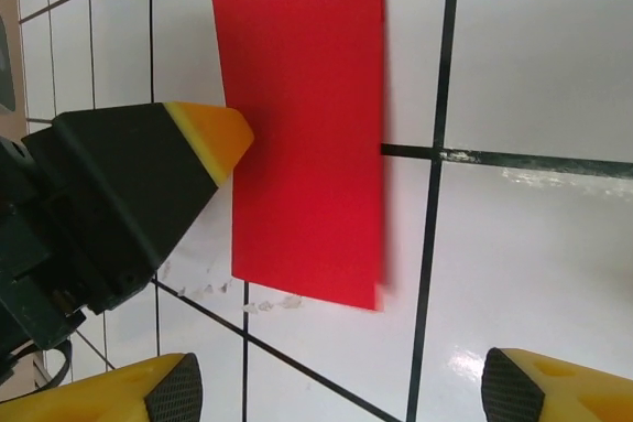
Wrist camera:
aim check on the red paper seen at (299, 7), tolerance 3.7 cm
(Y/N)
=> N
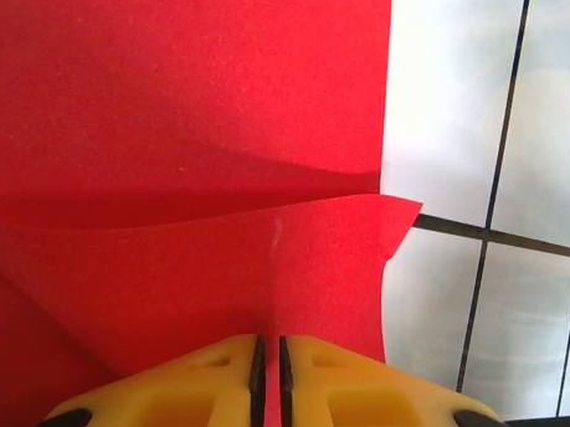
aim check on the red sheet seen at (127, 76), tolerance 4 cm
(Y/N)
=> N
